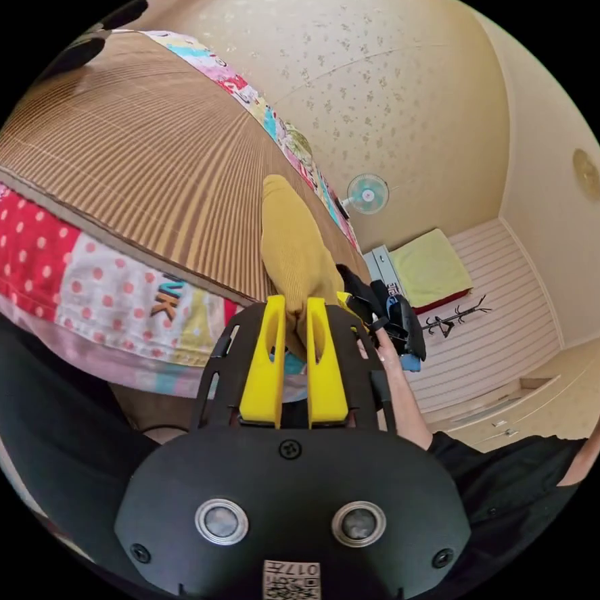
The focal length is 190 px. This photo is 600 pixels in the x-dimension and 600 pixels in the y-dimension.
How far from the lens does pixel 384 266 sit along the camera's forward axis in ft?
8.886

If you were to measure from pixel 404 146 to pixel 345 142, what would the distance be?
670 mm

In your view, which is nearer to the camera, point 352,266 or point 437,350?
point 352,266

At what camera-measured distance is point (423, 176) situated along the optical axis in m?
1.763

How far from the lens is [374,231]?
259.4 centimetres

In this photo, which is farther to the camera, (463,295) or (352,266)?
(463,295)

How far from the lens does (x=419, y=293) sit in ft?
8.027

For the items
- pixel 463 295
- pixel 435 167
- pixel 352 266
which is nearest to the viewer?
pixel 352 266

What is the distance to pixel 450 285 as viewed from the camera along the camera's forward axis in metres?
2.213

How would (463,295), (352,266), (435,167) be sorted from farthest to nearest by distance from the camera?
1. (463,295)
2. (435,167)
3. (352,266)

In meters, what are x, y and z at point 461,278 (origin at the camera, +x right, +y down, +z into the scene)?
(2.321, -0.316, 2.137)

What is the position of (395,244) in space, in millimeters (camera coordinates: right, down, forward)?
(1595, -929, 2877)

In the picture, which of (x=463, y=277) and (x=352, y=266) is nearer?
(x=352, y=266)

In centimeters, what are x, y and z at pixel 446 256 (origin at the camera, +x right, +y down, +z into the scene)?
(221.8, -66.8, 232.8)

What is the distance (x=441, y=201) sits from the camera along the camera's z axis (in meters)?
2.070

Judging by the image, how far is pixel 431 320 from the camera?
2.458 metres

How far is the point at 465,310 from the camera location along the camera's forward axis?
7.198 feet

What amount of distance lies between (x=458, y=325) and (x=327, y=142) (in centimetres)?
292.2

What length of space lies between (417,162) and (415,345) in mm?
2165

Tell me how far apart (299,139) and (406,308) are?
1.497 m

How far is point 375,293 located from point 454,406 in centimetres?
261.1

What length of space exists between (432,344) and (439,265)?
118.4 centimetres

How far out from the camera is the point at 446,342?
2.271 meters
